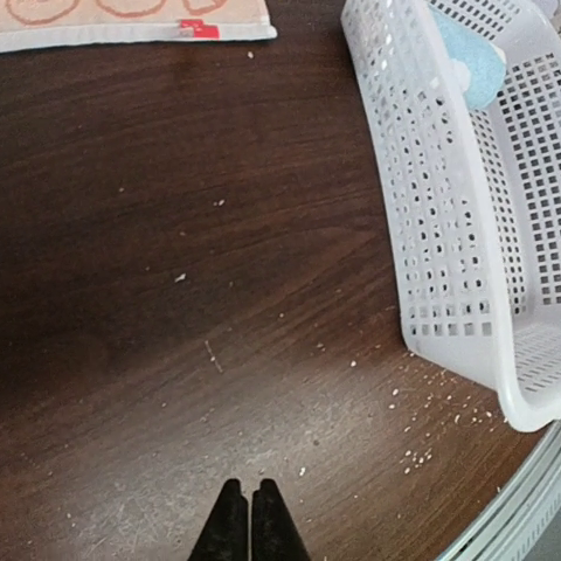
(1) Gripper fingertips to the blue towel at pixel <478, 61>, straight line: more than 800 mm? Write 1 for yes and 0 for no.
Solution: 0
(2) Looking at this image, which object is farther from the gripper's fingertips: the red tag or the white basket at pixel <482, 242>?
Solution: The red tag.
